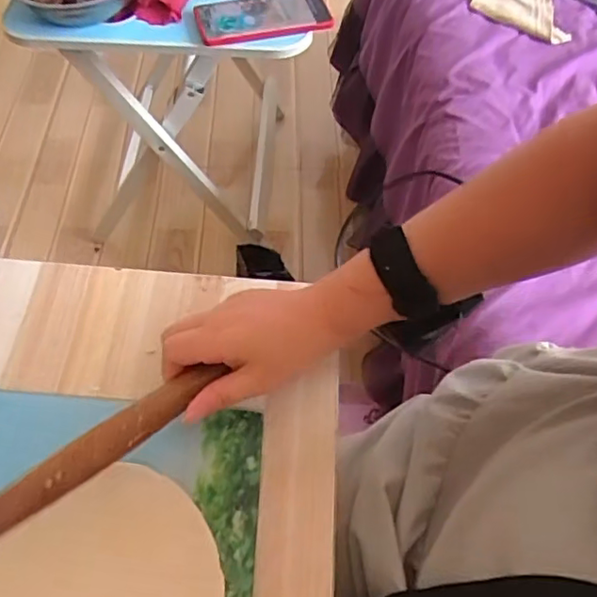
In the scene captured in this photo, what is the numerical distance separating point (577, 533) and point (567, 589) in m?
0.026

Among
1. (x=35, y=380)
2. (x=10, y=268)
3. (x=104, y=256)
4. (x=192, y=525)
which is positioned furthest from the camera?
(x=104, y=256)

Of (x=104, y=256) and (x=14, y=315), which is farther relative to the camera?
(x=104, y=256)

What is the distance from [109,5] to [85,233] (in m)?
0.631

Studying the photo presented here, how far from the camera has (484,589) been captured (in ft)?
1.061

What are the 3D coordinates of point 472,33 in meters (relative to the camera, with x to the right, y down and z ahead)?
(0.230, -0.355, 0.785)

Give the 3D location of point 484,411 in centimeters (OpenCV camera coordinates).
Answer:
(12.9, 7.9, 43.5)

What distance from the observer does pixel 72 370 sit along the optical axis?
1.485 feet

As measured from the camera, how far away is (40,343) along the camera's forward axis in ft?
1.512

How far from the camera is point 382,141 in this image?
0.939 m

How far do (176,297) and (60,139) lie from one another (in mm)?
1018

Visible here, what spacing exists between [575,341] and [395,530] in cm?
28.1

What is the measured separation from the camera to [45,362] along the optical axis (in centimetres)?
45.3

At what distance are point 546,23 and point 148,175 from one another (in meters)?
0.719

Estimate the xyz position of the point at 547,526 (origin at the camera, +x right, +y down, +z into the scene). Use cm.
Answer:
(12.1, 11.1, 31.0)

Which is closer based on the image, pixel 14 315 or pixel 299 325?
pixel 299 325

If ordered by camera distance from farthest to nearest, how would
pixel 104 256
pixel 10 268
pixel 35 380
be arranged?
pixel 104 256, pixel 10 268, pixel 35 380

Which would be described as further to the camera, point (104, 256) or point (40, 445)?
point (104, 256)

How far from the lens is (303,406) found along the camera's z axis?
0.451m

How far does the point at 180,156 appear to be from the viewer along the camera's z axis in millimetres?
957

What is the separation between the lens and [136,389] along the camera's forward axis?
447mm

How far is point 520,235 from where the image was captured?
352 mm

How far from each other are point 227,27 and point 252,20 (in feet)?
0.114
